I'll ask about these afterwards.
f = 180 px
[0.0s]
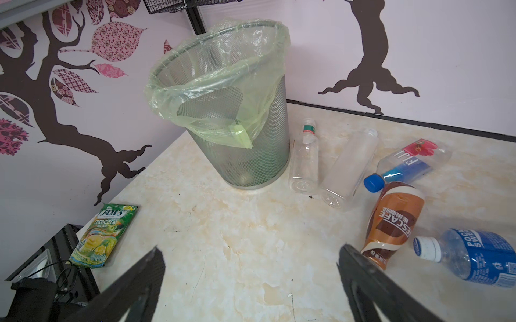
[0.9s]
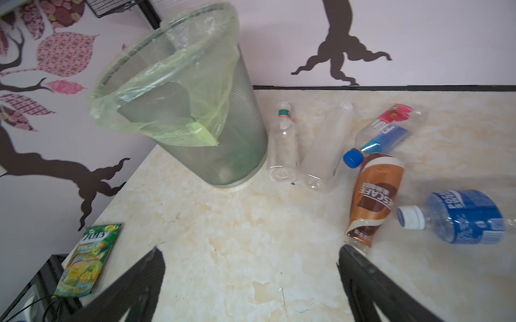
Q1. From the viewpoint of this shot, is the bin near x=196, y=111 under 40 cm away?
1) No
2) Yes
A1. 2

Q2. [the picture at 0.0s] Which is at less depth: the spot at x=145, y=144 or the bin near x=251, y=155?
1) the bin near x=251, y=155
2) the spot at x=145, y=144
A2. 1

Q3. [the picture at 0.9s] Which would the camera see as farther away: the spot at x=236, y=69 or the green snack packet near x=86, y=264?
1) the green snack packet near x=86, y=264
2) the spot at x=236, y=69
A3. 1

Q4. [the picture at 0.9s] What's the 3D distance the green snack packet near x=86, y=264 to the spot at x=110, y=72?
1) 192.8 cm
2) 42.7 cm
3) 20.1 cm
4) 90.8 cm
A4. 2

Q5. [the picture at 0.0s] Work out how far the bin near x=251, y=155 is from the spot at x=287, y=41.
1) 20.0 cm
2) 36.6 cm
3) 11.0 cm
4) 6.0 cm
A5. 1

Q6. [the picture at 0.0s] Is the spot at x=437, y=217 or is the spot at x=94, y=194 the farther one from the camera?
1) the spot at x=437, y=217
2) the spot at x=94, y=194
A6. 2

